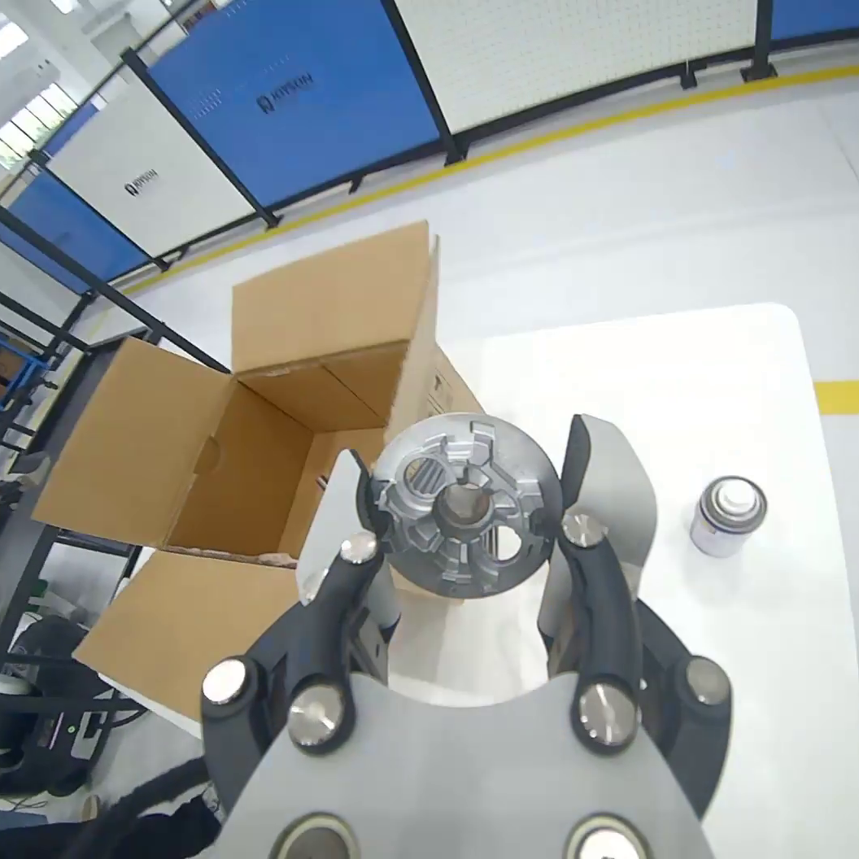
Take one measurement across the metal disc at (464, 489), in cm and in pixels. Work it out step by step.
True span ~ 5.7 cm
Opposite edges: (457, 413), (476, 598)
Apparent span = sqrt((476 - 457)**2 + (598 - 413)**2) = 186 px
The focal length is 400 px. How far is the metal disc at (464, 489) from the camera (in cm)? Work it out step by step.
Distance from the camera = focal length * true span / apparent span = 400 * 5.7 / 186 = 12.3 cm
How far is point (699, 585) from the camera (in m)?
0.350
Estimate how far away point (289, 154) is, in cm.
232.3
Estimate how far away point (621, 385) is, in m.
0.465
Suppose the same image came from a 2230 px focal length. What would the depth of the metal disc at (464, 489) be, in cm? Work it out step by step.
Distance from the camera = focal length * true span / apparent span = 2230 * 5.7 / 186 = 68.3 cm
